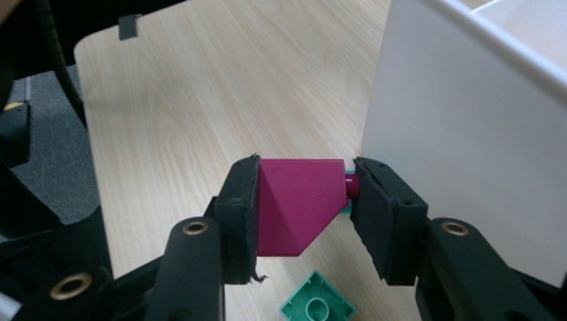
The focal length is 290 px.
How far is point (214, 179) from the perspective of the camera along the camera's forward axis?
236 mm

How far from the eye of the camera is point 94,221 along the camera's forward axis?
0.33 metres

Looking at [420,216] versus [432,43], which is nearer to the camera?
[420,216]

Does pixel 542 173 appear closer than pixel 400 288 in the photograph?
Yes

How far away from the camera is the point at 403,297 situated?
0.18 metres

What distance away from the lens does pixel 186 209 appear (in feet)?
0.74

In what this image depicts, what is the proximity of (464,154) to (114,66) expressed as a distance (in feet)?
1.12

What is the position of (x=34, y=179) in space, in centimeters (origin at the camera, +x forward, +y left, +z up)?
(99.4, 85.8, -6.9)

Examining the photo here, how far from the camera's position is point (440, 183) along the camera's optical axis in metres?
0.14

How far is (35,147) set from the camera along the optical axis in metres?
1.06

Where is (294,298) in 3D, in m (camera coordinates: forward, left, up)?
(0.169, -0.007, -0.081)

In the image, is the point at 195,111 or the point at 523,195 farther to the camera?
the point at 195,111

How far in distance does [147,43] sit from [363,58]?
0.24 meters

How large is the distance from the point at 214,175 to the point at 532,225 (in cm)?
19.9

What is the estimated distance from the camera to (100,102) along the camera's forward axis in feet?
0.96

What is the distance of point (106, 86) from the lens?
303 millimetres

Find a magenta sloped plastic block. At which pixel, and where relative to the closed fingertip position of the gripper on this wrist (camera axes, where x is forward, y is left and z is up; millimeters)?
[294,205], offset (-19, 5, -8)

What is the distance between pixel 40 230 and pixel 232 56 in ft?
1.05
